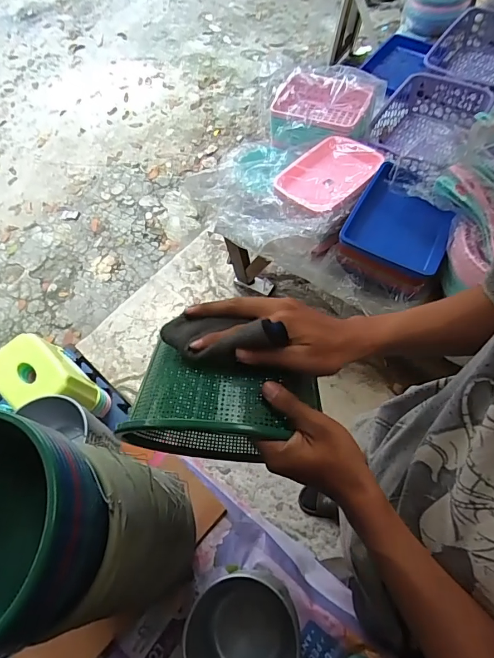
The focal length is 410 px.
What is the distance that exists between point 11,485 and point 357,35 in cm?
269.6

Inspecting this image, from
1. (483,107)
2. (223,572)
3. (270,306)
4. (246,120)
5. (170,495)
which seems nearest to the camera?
(270,306)

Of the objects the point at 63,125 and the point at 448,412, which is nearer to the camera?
the point at 448,412

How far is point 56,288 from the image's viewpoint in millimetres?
1880

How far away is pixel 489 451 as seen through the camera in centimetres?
33.3

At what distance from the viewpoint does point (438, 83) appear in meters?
1.461

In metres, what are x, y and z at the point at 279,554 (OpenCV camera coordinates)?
(0.075, 0.527, 0.940)

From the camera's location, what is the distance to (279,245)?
1246 mm

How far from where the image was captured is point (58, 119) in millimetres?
2373

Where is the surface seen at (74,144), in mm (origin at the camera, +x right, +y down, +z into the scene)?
(-1000, -1071, 2349)

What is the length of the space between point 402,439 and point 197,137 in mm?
2236

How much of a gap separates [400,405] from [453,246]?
23.81 inches

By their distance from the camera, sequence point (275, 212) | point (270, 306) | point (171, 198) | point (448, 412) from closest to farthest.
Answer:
point (448, 412), point (270, 306), point (275, 212), point (171, 198)

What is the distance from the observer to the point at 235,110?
2323 millimetres

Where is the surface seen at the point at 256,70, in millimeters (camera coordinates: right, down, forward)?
(57, -1570, 2468)

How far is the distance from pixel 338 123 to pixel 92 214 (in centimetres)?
133.4

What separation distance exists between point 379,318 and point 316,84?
117.6 centimetres

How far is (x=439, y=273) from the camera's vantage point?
1.057 meters

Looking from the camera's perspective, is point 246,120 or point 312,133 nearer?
point 312,133

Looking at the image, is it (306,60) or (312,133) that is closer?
(312,133)

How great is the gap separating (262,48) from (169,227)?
1.356 metres

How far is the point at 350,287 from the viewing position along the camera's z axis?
118.8 cm

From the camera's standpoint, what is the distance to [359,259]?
3.673 ft
